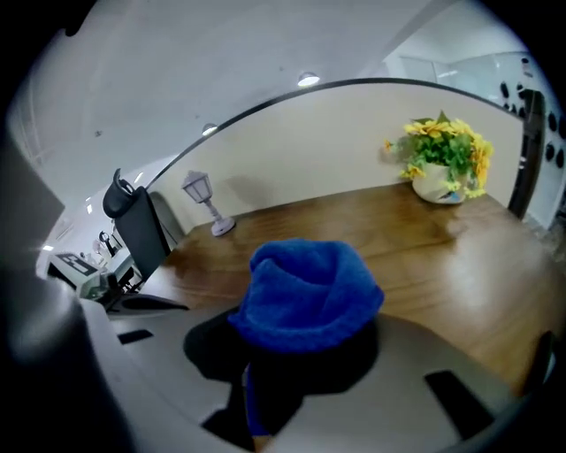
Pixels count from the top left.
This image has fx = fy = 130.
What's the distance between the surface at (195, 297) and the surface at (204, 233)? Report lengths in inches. I'd say 10.7 inches.
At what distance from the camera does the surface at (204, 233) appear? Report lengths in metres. 0.422 metres or so.
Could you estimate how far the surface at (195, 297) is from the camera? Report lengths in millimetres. Maybe 201 millimetres.
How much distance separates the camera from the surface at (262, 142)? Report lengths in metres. 0.306 metres or so.
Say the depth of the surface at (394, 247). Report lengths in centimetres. The camera is 16.0 centimetres from the surface at (394, 247).
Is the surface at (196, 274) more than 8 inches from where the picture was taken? Yes.
